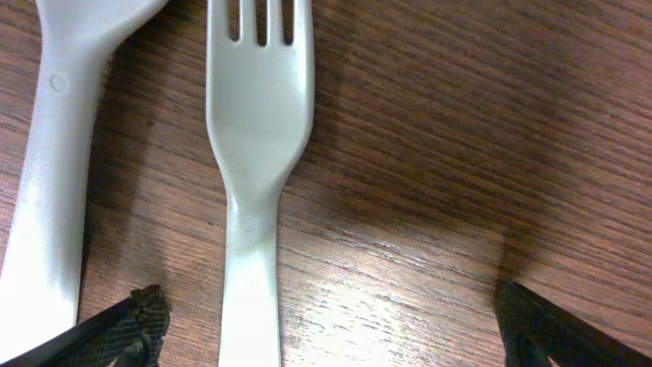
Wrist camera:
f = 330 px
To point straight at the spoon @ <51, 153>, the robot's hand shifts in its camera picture up.
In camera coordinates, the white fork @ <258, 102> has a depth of 78mm.
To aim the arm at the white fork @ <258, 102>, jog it 15mm left and 56mm up.
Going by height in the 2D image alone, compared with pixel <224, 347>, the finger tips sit higher.
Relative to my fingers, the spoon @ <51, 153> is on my left.
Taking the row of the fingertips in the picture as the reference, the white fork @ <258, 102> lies above it.
